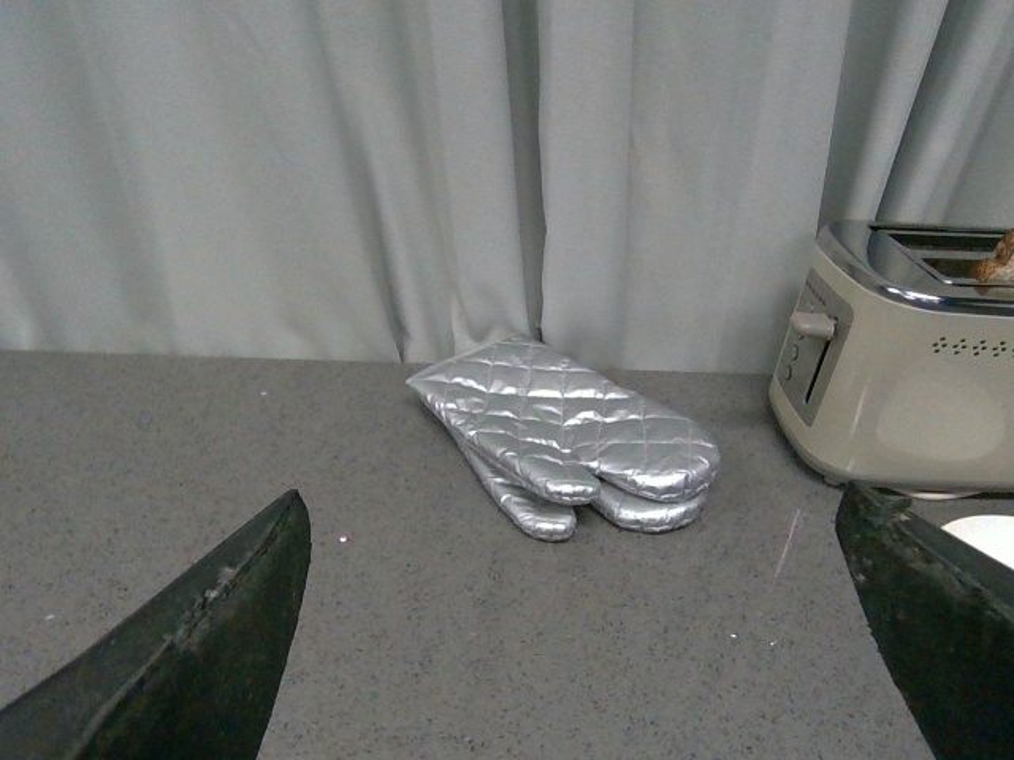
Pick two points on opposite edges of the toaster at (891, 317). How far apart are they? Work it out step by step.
Real size ≈ 23.2 cm
Edges: (891, 225), (891, 486)
Size in the image = 486 - 225 = 261 px
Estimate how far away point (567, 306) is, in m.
0.645
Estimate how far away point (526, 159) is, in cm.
58.5
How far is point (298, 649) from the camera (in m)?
0.398
